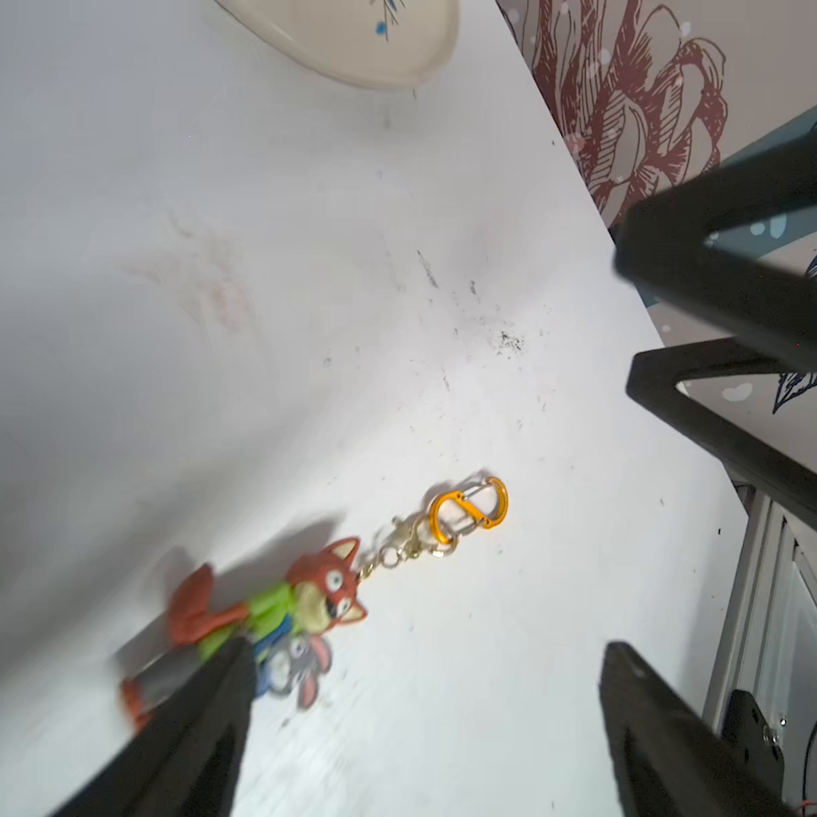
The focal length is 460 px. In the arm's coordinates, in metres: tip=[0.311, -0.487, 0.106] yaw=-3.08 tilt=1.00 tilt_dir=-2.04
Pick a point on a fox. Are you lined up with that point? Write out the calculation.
Fox: pixel (310, 600)
Spot straight below the gripper: (289, 629)
Offset right in the image ≈ 0.005 m
Offset up in the image ≈ 0.008 m
Image right, in the arm's axes = (cos(yaw), sin(yaw)) = (cos(-3.08), sin(-3.08)) = (-0.998, -0.062)
Image up, in the arm's axes = (-sin(yaw), cos(yaw)) = (0.062, -0.998)
Move = offset right · image right + offset up · image up = 0.005 · (-0.998, -0.062) + 0.008 · (0.062, -0.998) = (-0.004, -0.008) m
New position = tip + move = (0.311, -0.487) + (-0.004, -0.008) = (0.307, -0.495) m
Length of the move = √((-0.004)² + (-0.008)²) = 0.009 m
Lined up (within 0.02 m)? 0.009 < 0.02, so yes
